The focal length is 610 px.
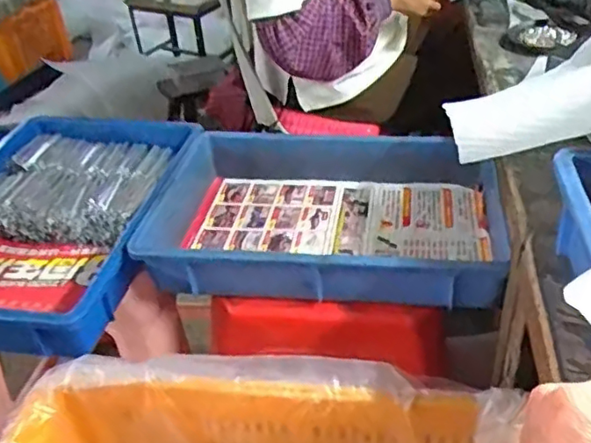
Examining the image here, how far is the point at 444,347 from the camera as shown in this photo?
0.682m

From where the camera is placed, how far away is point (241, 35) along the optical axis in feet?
3.623

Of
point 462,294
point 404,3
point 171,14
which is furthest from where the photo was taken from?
point 171,14

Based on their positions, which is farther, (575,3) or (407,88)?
(407,88)

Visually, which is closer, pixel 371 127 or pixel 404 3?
pixel 404 3

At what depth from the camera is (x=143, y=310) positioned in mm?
808

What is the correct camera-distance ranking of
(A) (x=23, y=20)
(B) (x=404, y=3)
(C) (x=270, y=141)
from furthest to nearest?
(A) (x=23, y=20)
(B) (x=404, y=3)
(C) (x=270, y=141)

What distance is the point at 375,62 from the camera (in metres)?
1.125

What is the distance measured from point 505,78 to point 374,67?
37.1cm

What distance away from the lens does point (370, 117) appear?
117.3 cm

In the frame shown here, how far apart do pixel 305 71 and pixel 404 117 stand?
258 mm

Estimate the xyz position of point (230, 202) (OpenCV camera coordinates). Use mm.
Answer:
(-92, -28, 879)

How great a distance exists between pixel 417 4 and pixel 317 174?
383 mm

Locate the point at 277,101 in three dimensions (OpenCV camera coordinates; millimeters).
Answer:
(-34, -226, 1149)

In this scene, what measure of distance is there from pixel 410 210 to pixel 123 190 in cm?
39.8

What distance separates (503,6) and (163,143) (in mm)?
598

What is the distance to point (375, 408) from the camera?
53.2 cm

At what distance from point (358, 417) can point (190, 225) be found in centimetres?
39.0

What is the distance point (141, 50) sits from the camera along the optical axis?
2.179m

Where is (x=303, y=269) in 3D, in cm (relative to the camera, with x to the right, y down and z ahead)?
(0.9, 5.3, 66.9)

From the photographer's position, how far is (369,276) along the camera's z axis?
0.652 meters

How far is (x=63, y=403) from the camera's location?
581 mm

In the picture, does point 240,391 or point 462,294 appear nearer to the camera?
point 240,391
